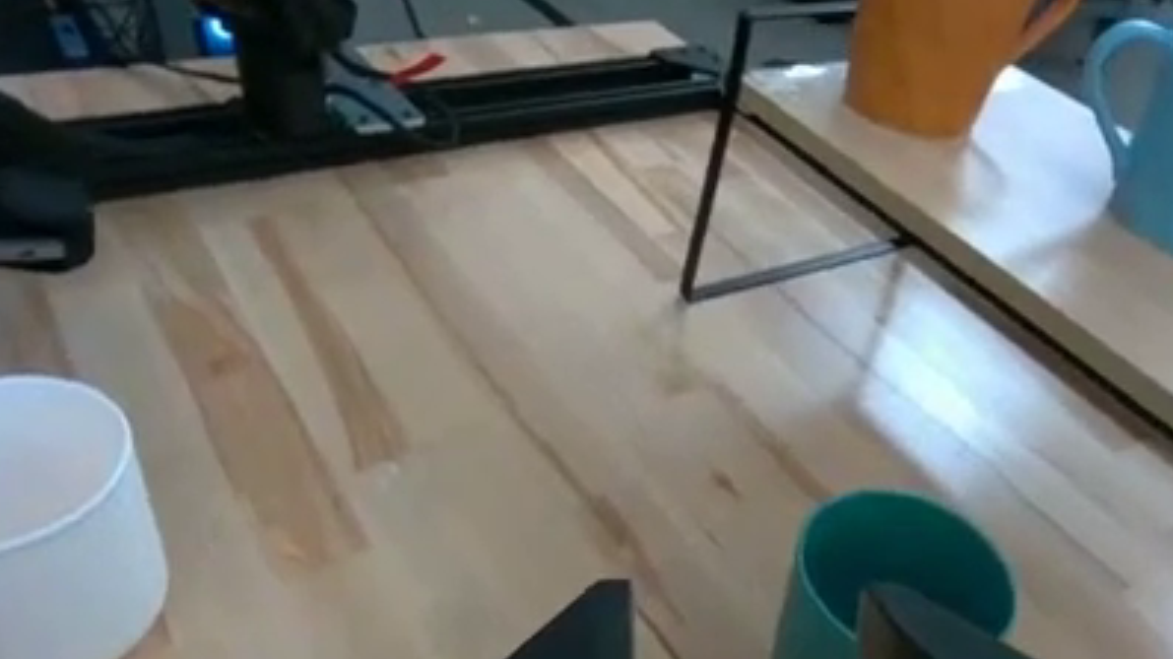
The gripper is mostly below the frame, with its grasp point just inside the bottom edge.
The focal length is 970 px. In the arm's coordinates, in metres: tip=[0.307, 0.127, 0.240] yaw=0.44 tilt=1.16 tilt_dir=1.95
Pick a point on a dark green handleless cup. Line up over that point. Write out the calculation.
Dark green handleless cup: pixel (825, 654)
Where the gripper would land: below the image
Gap right in the image ≈ 0.061 m
Gap up in the image ≈ 0.120 m
Image right, in the arm's axes = (cos(yaw), sin(yaw)) = (cos(0.44), sin(0.44)) = (0.905, 0.426)
Image up, in the arm's axes = (-sin(yaw), cos(yaw)) = (-0.426, 0.905)
Move = gap right · image right + gap up · image up = 0.061 · (0.905, 0.426) + 0.120 · (-0.426, 0.905) = (0.004, 0.135) m
Goal = tip + move = (0.307, 0.127) + (0.004, 0.135) = (0.311, 0.262) m
Distance to move = √(0.004² + 0.135²) = 0.135 m
Already lined up (within 0.02 m)? 0.135 ≥ 0.02, so no
